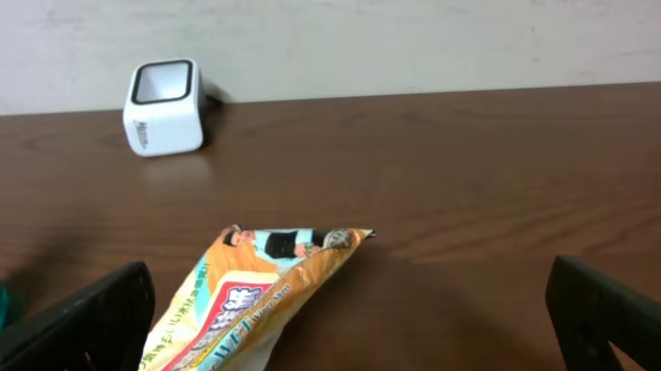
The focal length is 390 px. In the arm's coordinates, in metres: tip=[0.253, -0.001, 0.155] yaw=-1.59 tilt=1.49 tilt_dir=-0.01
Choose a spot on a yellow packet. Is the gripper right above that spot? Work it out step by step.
Yellow packet: pixel (263, 268)
Where the gripper would land: below the picture
Offset right in the picture ~ -0.062 m
Offset up in the picture ~ 0.119 m
Picture right, in the arm's axes = (cos(yaw), sin(yaw)) = (cos(-1.59), sin(-1.59)) = (-0.019, -1.000)
Picture up, in the arm's axes = (-sin(yaw), cos(yaw)) = (1.000, -0.019)
Move = offset right * picture right + offset up * picture up = -0.062 * (-0.019, -1.000) + 0.119 * (1.000, -0.019) = (0.120, 0.060) m
Goal = tip + move = (0.253, -0.001) + (0.120, 0.060) = (0.373, 0.059) m
Distance to move = sqrt(0.120**2 + 0.060**2) = 0.134 m
Lined up (within 0.02 m)? 0.134 >= 0.02, so no
